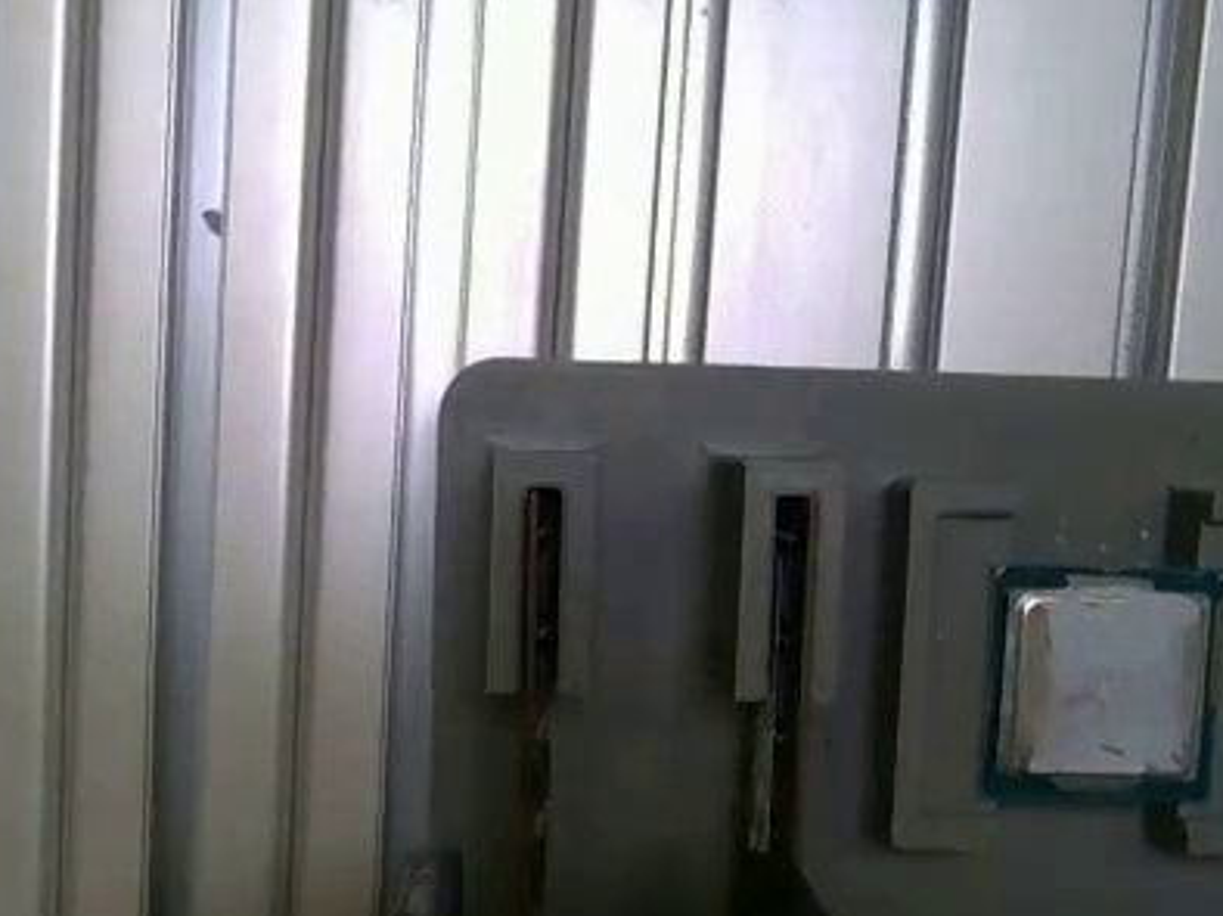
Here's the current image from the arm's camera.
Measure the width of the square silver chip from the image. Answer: 0.032 metres or so.
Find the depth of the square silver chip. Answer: About 0.187 metres.
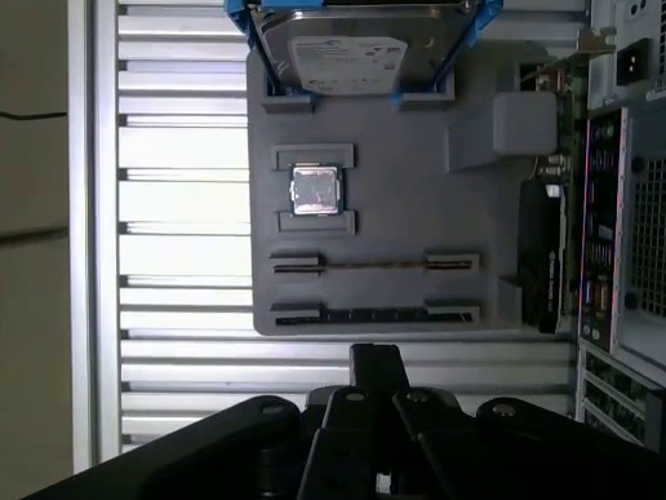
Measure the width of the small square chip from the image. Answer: 0.035 metres or so.
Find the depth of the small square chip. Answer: About 0.354 metres.
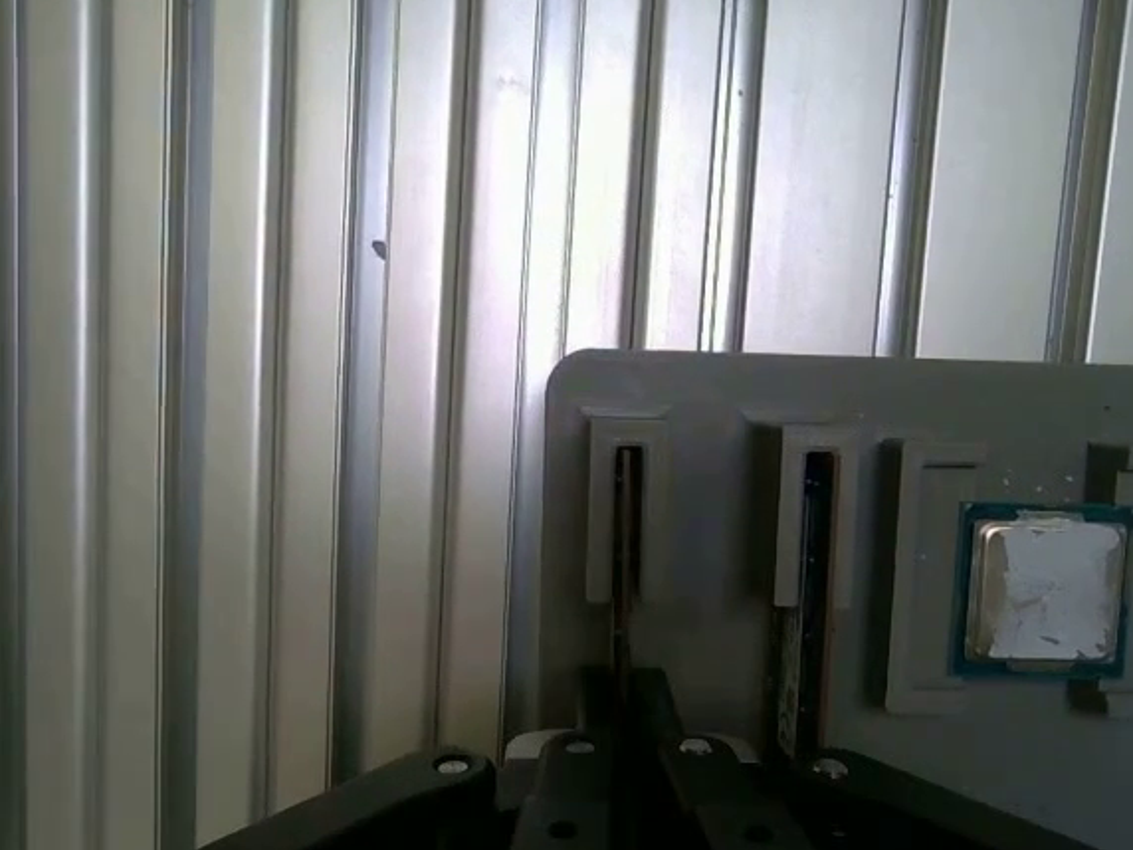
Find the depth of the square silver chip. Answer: About 0.159 metres.
